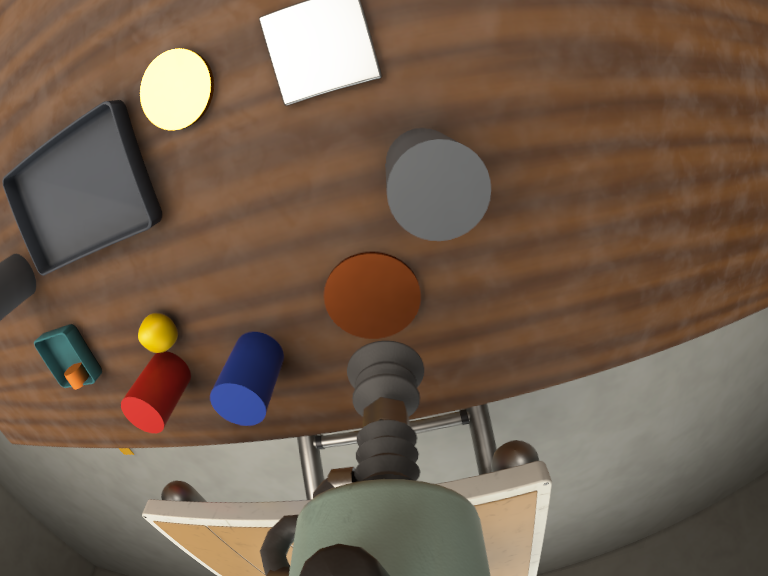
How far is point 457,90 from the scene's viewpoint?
30.5cm

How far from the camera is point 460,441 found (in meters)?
1.672

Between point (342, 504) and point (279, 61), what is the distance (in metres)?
0.334

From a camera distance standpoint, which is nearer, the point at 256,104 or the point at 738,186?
the point at 256,104

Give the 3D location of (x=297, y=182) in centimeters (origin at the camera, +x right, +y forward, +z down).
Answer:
(-8.1, 34.3, -9.8)

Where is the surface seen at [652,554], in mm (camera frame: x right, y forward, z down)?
(2552, 2389, 2533)

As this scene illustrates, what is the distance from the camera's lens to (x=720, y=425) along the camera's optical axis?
1800 millimetres

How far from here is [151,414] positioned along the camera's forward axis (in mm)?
368

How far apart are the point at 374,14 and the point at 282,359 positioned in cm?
37.1

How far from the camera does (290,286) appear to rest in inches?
15.50

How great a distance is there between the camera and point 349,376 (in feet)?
0.398

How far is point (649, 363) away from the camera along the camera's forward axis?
148.8cm

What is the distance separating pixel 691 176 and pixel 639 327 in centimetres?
20.4

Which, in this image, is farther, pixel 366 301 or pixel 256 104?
pixel 366 301

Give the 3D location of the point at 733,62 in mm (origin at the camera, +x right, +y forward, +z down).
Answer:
(410, 259, -264)

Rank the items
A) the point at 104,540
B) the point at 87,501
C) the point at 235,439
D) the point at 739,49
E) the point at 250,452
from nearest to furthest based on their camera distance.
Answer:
1. the point at 739,49
2. the point at 235,439
3. the point at 250,452
4. the point at 87,501
5. the point at 104,540

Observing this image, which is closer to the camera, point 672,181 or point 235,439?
point 672,181

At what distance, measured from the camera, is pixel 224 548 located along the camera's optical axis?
36.8cm

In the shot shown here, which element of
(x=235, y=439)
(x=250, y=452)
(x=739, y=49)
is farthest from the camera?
(x=250, y=452)

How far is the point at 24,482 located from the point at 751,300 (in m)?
5.038

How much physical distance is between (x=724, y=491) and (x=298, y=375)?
445.1 centimetres

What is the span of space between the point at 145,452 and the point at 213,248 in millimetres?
2106

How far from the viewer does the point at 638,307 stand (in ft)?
1.343
